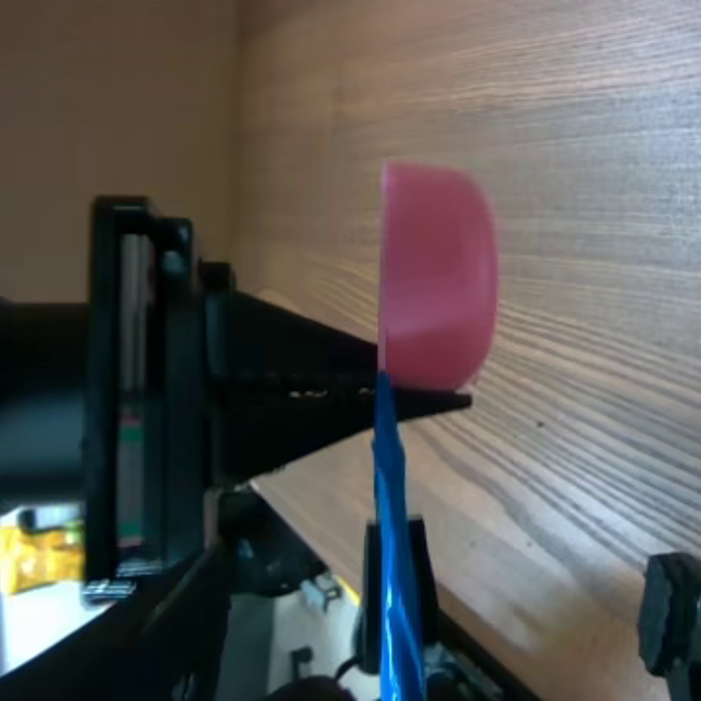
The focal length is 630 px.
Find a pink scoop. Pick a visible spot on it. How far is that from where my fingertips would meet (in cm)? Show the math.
Where the fingertips would meet: at (443, 581), depth ≈ 9.5 cm
Pink scoop: at (441, 256), depth ≈ 16.8 cm
Ahead = object depth − fingertip depth = 16.8 − 9.5 = 7.3 cm
Right of the fingertips ≈ -0.1 cm
Down from the fingertips ≈ -6.0 cm
Total distance = √(ahead² + right² + down²) = √(7.3² + (-0.1)² + (-6.0)²) = 9.4 cm
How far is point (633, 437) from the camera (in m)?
0.323
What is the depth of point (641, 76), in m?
0.310
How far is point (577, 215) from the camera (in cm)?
34.6
